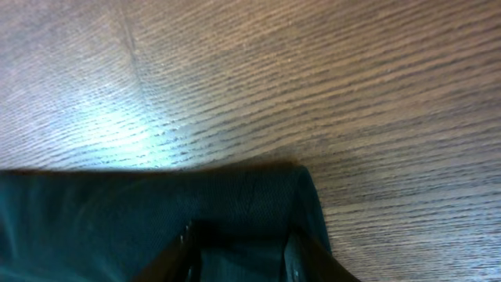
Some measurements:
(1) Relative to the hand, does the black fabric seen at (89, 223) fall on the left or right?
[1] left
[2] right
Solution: [1] left
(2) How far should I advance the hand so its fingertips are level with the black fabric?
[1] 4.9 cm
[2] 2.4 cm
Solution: [2] 2.4 cm
